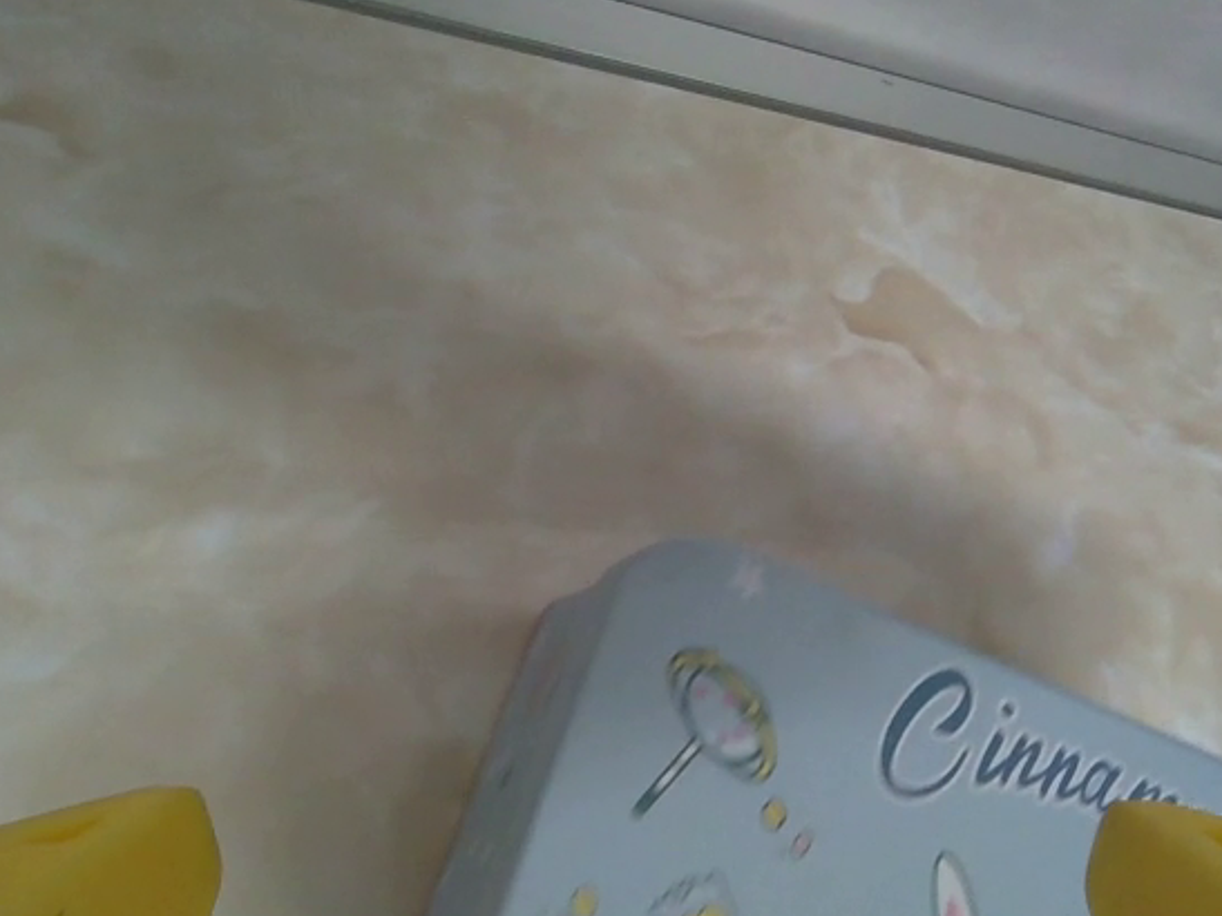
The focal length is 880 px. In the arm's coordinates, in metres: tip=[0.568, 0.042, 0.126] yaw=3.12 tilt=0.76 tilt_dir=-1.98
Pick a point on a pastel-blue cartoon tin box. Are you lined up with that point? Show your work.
Pastel-blue cartoon tin box: pixel (774, 818)
Where the gripper would land, going straight down: (580, 815)
Error right in the picture ≈ 0.029 m
Error up in the picture ≈ 0.000 m
Picture right, in the arm's axes = (cos(yaw), sin(yaw)) = (cos(3.12), sin(3.12)) = (-1.000, 0.022)
Picture up, in the arm's axes = (-sin(yaw), cos(yaw)) = (-0.022, -1.000)
Move = error right × picture right + error up × picture up = 0.029 × (-1.000, 0.022) + 0.000 × (-0.022, -1.000) = (-0.029, 0.001) m
New position = tip + move = (0.568, 0.042) + (-0.029, 0.001) = (0.539, 0.043) m
Length of the move = √((-0.029)² + 0.001²) = 0.029 m
Lined up (within 0.02 m)? 0.029 ≥ 0.02, so no
